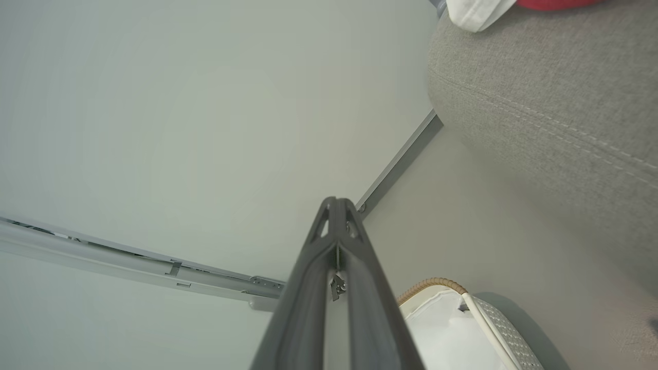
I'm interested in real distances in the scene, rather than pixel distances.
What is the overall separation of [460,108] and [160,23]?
21.81 inches

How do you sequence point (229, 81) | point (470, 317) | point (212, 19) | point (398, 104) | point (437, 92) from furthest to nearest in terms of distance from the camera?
point (398, 104), point (229, 81), point (212, 19), point (470, 317), point (437, 92)

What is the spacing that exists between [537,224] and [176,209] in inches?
32.69

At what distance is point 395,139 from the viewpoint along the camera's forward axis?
27.05 inches

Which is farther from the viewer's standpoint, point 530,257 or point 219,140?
point 219,140

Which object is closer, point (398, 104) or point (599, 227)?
point (599, 227)

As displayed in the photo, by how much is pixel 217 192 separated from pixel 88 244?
1.259ft

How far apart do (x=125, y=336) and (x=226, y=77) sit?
0.622 meters

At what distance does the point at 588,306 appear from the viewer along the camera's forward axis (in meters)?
0.334

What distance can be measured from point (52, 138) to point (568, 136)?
33.82 inches

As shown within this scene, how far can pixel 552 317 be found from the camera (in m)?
0.364

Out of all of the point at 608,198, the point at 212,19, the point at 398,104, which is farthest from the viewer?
the point at 398,104

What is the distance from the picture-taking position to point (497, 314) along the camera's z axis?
1.179 feet

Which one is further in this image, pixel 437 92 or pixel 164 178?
pixel 164 178

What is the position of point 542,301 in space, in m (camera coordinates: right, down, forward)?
(0.336, 0.185, 0.382)

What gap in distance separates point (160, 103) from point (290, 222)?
1.505 ft

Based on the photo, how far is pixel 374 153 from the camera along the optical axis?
0.702 meters

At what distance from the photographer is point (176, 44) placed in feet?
1.603

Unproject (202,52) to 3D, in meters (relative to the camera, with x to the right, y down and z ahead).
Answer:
(-0.258, -0.270, 0.505)

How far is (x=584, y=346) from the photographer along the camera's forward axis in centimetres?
32.1

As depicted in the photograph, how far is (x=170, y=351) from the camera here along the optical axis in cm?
57.2

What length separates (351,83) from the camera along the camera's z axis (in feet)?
1.930

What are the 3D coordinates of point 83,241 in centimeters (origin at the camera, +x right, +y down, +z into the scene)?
(-68.2, 16.0, 67.0)
